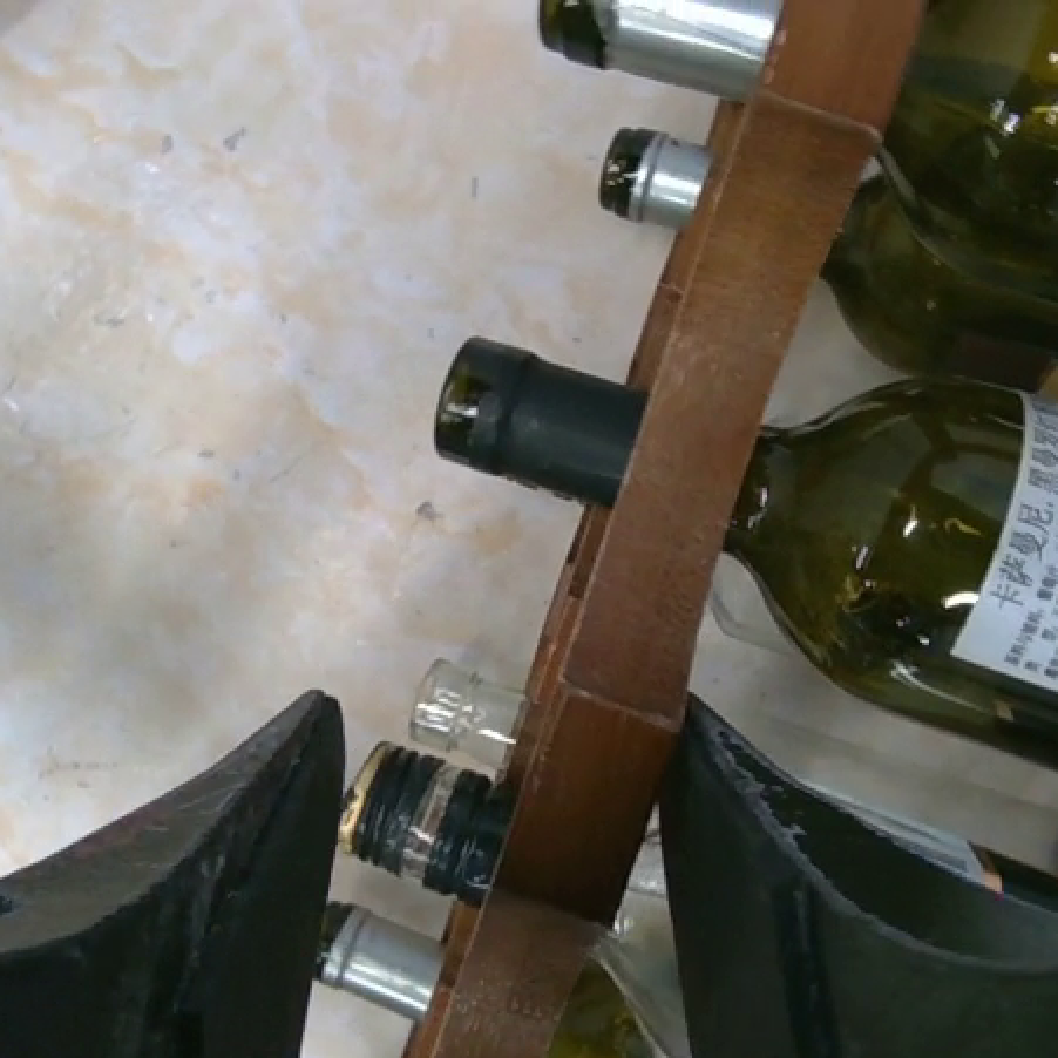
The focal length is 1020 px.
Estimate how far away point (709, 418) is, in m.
0.131
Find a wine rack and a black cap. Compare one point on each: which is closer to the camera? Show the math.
Wine rack: pixel (798, 134), depth ≈ 11.5 cm
Black cap: pixel (536, 423), depth ≈ 22.3 cm
Compare the depths: 11.5 < 22.3
Closer to the camera: wine rack
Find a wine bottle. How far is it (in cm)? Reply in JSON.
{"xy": [383, 955], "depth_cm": 35.0}
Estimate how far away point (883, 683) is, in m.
0.210
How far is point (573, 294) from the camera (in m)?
0.372
